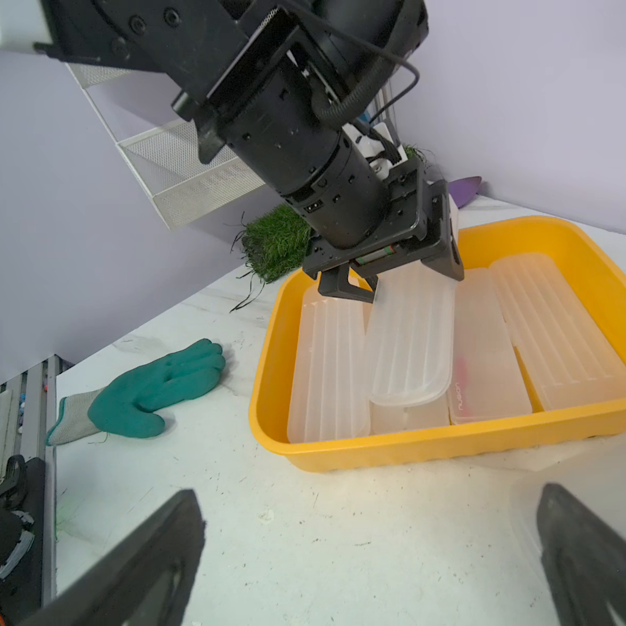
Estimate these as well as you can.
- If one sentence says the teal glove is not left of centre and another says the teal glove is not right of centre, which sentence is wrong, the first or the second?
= the first
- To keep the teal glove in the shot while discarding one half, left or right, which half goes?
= right
